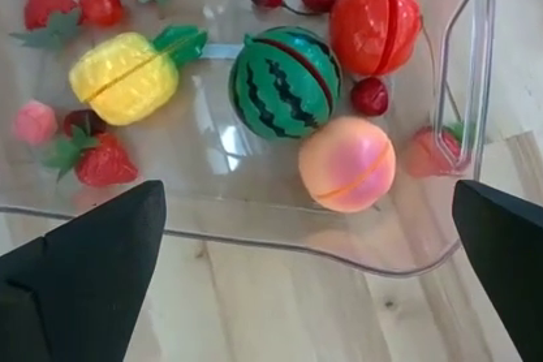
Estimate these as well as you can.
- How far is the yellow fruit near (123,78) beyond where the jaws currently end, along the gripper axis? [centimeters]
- 13.0 cm
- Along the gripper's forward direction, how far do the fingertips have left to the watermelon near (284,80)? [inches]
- 4.5 in
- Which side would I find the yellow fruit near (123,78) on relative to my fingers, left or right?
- Left
